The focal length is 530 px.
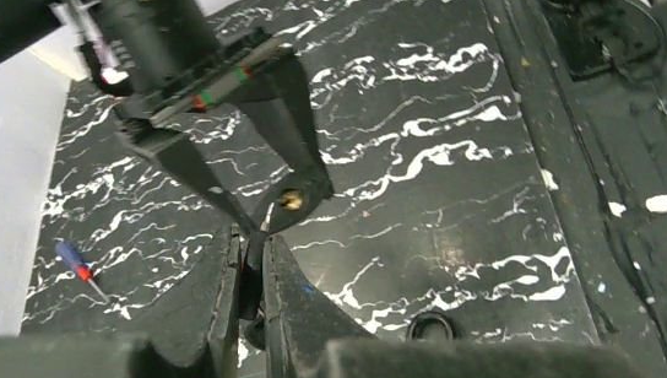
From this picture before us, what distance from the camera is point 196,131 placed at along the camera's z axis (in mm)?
714

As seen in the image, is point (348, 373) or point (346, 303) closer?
point (348, 373)

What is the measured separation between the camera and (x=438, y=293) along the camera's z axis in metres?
0.480

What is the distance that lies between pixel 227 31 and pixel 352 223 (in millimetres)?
400

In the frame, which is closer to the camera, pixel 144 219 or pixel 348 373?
pixel 348 373

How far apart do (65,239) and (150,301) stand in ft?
0.736

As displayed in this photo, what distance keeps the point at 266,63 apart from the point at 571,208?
31.3 centimetres

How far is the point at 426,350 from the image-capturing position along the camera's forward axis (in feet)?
0.115

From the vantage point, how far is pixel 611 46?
1.643 feet

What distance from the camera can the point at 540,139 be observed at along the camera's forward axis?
51.1cm

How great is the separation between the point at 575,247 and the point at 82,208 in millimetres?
648

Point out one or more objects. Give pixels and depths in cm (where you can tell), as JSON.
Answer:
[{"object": "brassy keyhole", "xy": [289, 201], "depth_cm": 28.1}, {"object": "key", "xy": [253, 277]}]

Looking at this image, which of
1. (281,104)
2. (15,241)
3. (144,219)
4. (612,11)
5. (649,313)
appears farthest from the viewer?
(15,241)

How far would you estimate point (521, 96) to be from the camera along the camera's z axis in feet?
1.746

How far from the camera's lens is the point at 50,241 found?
76.2cm

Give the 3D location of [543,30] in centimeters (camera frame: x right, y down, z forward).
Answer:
(20.3, -15.6, 54.6)

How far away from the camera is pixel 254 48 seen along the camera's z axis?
0.901ft

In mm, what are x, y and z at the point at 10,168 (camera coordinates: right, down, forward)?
(-511, -32, 776)
